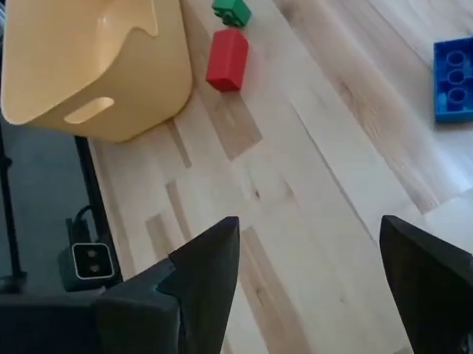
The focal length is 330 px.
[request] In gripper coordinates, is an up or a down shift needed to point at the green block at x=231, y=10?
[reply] In the end effector's frame, pointing straight at the green block at x=231, y=10 requires the gripper to move up.
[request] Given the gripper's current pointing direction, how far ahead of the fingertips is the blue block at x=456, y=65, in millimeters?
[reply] About 176 millimeters along the axis.
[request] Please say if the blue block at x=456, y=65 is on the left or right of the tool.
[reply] Looks like right.
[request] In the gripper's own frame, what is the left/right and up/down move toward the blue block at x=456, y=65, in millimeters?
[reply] Aligning the claw with the blue block at x=456, y=65 in the gripper's own frame takes 132 millimeters right and 48 millimeters up.
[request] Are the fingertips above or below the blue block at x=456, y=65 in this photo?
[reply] In the photo, the fingertips are below the blue block at x=456, y=65.
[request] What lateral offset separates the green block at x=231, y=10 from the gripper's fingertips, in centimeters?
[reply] 6.3 centimeters left to line up with the green block at x=231, y=10.
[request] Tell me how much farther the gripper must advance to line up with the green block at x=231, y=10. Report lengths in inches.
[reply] Still 12.2 inches.
